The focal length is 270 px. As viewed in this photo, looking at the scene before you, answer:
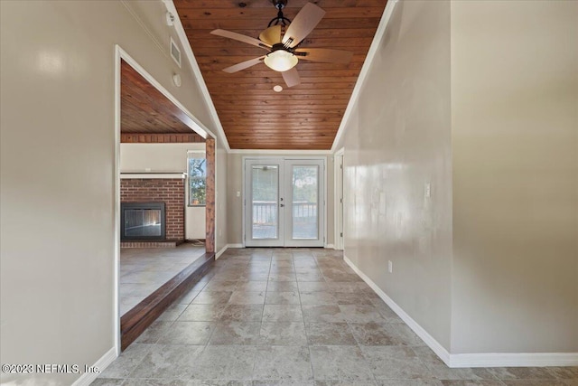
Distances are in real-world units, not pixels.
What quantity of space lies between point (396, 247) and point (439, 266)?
681 millimetres

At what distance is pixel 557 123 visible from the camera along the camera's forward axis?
1.83 metres

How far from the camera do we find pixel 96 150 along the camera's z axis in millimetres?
1738

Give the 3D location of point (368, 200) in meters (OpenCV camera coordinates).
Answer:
(1.03, 0.09, 3.51)

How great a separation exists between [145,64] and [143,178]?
4218 millimetres

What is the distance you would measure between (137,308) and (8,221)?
1580mm

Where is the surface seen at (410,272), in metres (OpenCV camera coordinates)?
(1.09, 0.71, 2.41)

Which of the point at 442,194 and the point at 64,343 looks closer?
the point at 64,343

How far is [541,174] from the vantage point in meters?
1.83

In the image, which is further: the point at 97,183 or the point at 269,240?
the point at 269,240

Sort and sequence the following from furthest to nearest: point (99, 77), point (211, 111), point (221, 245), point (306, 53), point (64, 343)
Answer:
point (221, 245) → point (211, 111) → point (306, 53) → point (99, 77) → point (64, 343)

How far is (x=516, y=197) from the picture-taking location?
1839 mm

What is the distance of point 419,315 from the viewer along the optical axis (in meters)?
2.26

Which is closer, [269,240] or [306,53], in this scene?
[306,53]

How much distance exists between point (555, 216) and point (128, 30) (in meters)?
3.44

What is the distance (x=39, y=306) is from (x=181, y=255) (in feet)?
12.0

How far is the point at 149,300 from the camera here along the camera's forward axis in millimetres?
2658

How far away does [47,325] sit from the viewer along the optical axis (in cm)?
139

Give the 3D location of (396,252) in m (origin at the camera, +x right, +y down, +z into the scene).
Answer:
(1.07, 0.60, 2.69)

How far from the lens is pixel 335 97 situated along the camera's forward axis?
13.7ft

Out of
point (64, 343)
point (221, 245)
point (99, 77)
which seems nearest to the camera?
point (64, 343)

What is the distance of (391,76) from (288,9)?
1.31 m

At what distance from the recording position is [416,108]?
226 centimetres
